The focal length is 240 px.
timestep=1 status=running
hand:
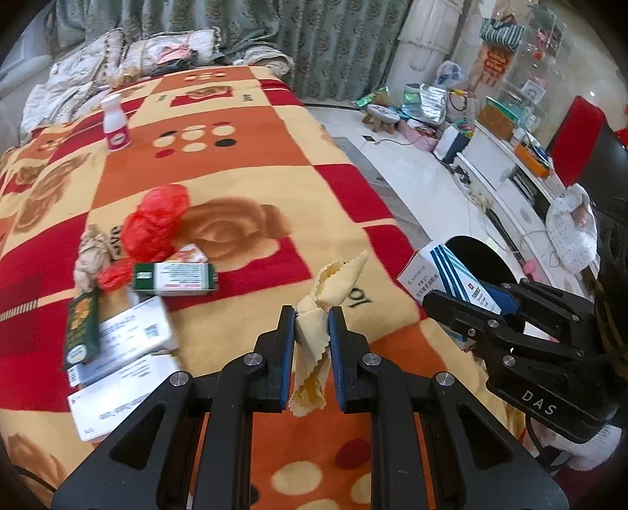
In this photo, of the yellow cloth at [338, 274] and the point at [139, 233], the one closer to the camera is the yellow cloth at [338, 274].
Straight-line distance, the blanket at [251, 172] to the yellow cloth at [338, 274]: 23 cm.
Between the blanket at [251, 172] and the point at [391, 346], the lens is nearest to the point at [391, 346].
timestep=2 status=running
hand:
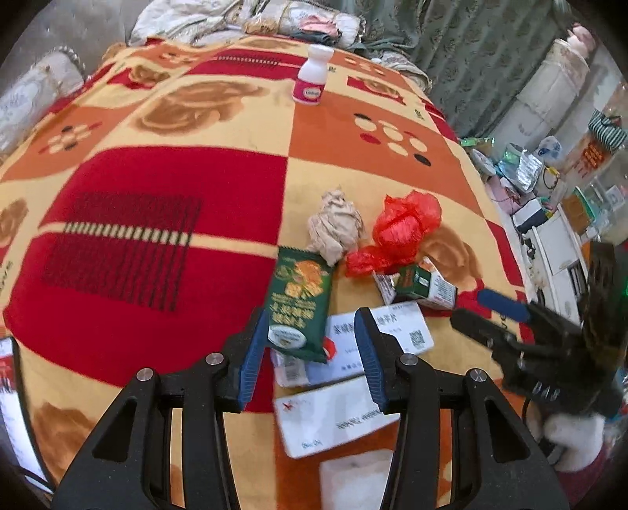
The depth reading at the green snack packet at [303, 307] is 16 cm.
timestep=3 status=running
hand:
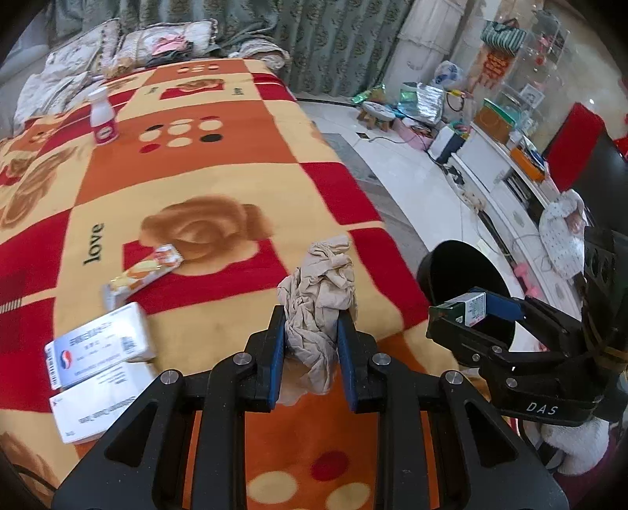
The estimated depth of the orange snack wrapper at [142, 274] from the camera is 17 cm.
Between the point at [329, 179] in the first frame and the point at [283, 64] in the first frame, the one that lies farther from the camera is the point at [283, 64] in the first frame.
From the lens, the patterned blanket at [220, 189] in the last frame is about 27 cm away.
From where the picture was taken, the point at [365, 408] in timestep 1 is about 6 cm away.
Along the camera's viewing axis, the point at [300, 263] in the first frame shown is 24 cm out.
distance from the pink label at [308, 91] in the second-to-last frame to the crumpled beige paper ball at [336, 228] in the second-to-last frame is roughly 28 cm
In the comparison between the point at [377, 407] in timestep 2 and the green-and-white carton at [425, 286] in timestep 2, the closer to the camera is the point at [377, 407] in timestep 2.
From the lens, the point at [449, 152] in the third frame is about 149 cm away.
